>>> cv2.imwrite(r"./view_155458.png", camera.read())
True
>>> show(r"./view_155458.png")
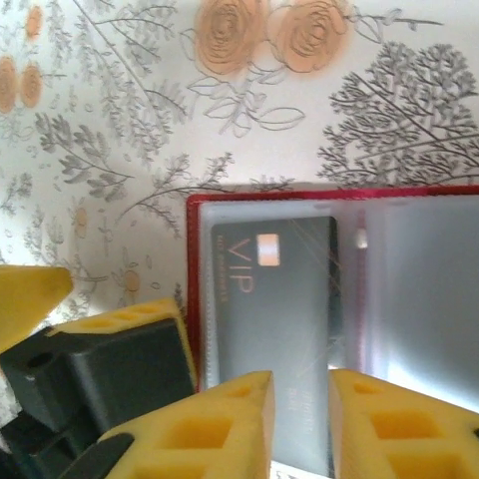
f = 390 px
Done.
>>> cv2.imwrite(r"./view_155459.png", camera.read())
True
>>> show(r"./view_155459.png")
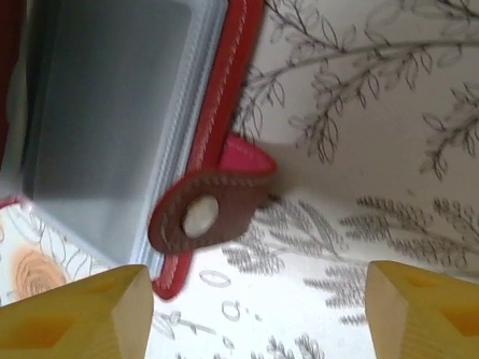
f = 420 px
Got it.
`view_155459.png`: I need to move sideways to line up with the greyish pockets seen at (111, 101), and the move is 4.4 centimeters to the left.
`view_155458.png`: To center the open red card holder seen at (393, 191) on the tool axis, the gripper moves 2.9 centimeters to the right and 3.4 centimeters up.
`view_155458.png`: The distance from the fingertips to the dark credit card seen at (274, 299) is 4.8 centimeters.
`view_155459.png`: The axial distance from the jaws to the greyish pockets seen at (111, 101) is 4.8 centimeters.
